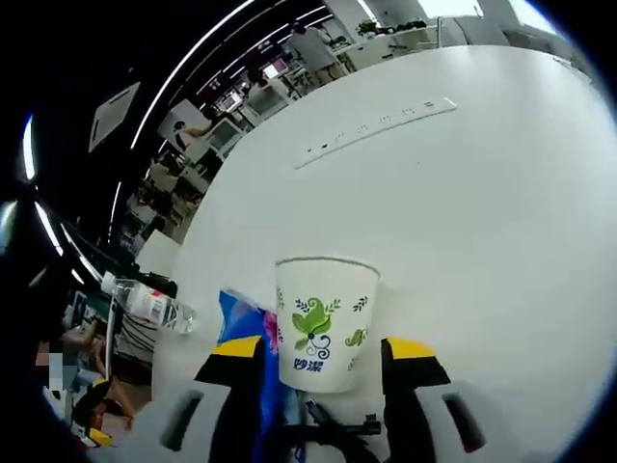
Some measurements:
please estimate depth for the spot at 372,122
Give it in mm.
about 298mm
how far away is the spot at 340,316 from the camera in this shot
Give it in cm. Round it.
about 11cm
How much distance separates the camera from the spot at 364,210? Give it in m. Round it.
about 0.21m
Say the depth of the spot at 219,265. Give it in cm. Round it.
about 32cm
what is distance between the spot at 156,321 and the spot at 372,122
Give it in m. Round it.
about 0.48m
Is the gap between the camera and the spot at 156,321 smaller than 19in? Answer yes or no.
yes
